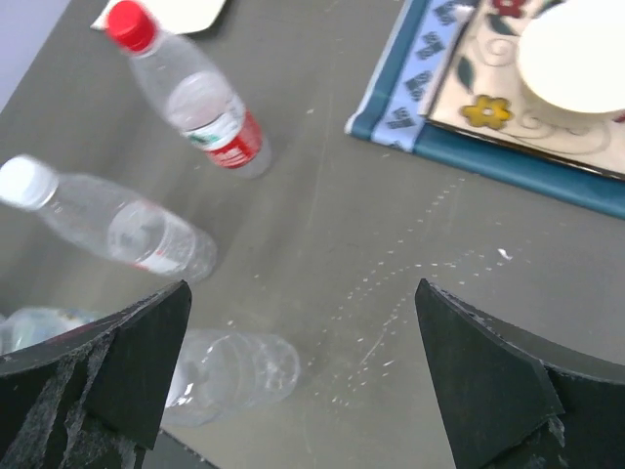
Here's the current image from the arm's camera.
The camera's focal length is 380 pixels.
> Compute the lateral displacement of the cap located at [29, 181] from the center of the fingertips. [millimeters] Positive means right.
-182
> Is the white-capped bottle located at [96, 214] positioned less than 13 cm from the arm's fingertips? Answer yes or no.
No
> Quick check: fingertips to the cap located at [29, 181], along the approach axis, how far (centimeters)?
10.9
